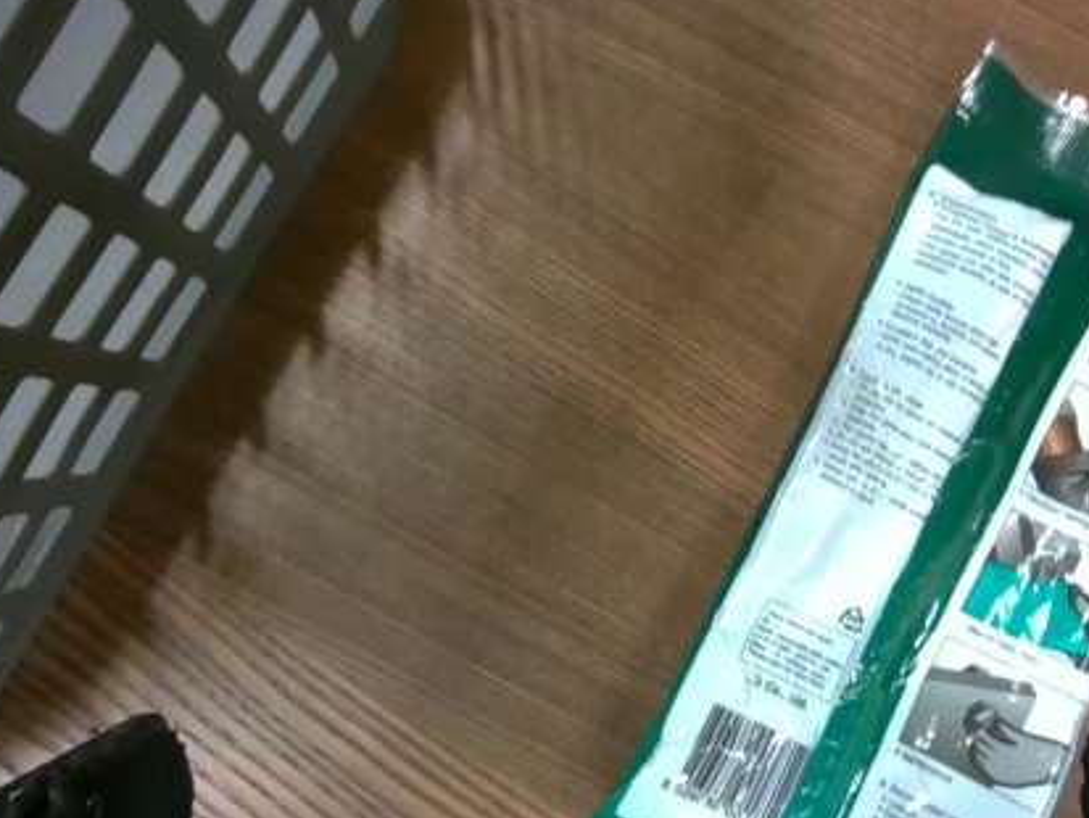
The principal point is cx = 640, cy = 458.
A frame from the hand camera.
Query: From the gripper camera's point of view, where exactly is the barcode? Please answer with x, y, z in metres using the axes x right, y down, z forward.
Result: (0.033, 0.097, 0.268)
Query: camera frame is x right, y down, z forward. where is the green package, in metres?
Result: (0.061, 0.108, 0.270)
